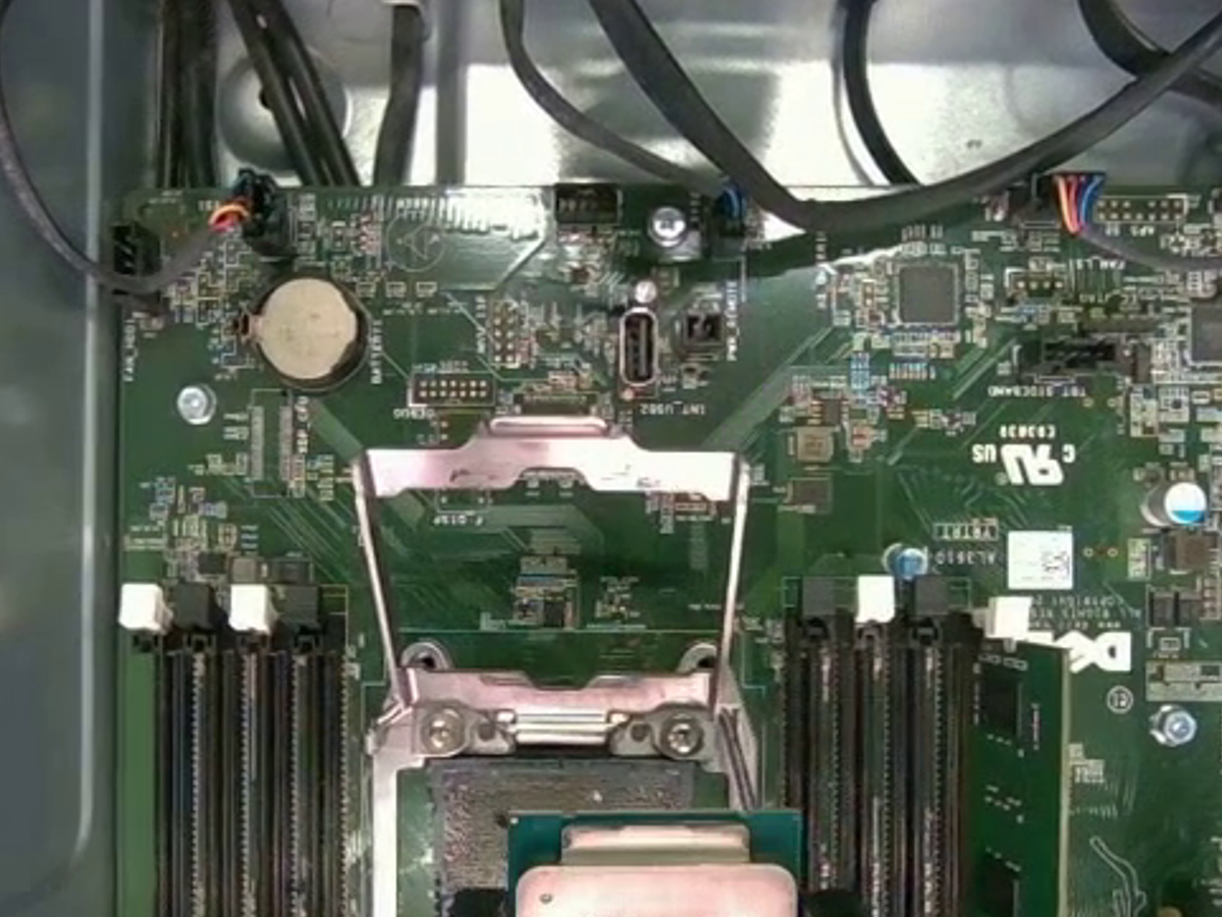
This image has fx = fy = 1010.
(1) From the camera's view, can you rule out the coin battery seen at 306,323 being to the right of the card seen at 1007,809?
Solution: yes
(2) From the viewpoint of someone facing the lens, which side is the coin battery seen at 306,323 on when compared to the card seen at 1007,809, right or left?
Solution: right
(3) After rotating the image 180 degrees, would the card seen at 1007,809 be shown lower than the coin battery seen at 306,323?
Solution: no
